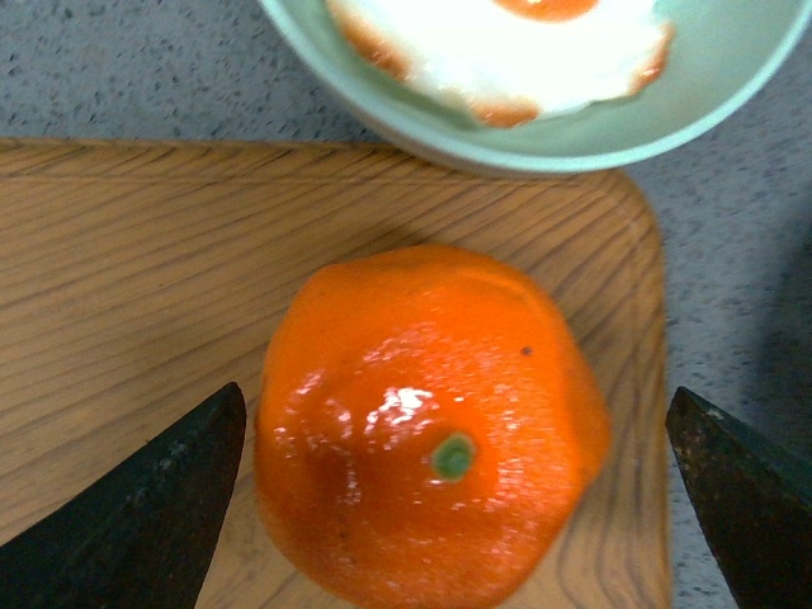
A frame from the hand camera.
**Question:** Compute the lateral displacement of the orange from the center of the fingertips. Reply in plain English.
**Answer:** Relative to the jaws, the side-to-side position of the orange is 0.6 centimeters left.

**Question:** Could you estimate how far the orange is from the camera? Reply in plain English.
**Answer:** Along the camera's viewing axis, the orange is 8.1 centimeters out.

